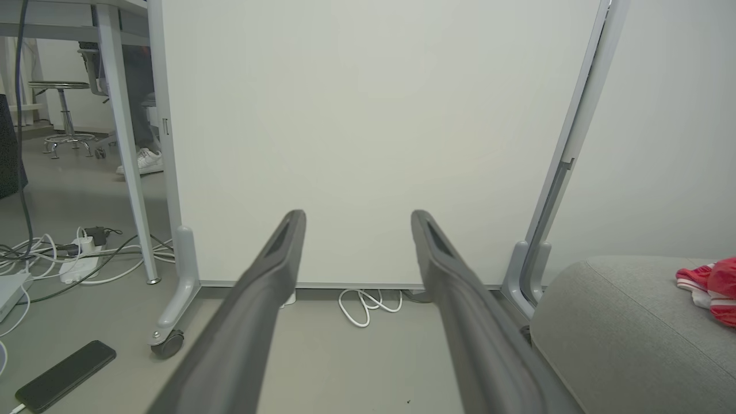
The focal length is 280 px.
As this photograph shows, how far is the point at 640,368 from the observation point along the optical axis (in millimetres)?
407

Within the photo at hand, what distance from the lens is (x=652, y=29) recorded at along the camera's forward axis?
659 millimetres

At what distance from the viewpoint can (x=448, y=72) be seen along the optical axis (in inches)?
25.78

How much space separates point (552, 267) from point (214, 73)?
1.106 m

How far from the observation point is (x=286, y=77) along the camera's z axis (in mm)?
622

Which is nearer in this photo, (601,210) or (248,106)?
(248,106)

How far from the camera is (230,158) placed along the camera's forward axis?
672mm

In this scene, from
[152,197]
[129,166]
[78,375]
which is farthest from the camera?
[152,197]

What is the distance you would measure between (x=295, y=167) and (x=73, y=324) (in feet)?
2.307

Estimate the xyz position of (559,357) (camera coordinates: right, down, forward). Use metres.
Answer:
(0.393, 0.327, 0.561)

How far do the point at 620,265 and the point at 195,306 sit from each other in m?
1.043

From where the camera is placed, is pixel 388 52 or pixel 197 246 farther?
pixel 197 246

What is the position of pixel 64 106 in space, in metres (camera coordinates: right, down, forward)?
(-2.572, -0.780, 2.239)

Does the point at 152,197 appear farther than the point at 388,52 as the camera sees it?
Yes

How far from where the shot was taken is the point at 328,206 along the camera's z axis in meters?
0.743

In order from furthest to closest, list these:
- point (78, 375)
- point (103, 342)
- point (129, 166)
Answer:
point (129, 166), point (103, 342), point (78, 375)

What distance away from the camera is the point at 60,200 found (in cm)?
135.4

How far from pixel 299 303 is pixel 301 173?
1.332ft

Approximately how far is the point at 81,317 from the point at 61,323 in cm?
4.3

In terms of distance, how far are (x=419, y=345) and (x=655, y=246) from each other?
893 millimetres

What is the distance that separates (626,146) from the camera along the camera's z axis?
0.771m

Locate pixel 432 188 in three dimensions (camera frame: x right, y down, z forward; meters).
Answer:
(0.173, -0.026, 0.757)

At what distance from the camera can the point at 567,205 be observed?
82.6 centimetres
